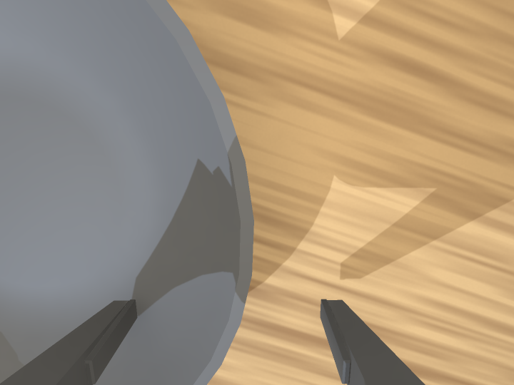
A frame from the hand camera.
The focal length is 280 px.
How far do the arm's fingertips sit from the point at (447, 170)?
Answer: ~8.6 centimeters.
vertical offset, wrist-cam image, gripper line to the point at (484, 238)
Answer: Up by 2.1 centimeters.
How far does the arm still need to advance before the fingertips are even with the point at (114, 222)?
Answer: ~0.7 centimeters.
Is the gripper more to the left than the point at (114, 222) is? (Y/N)
Answer: N.
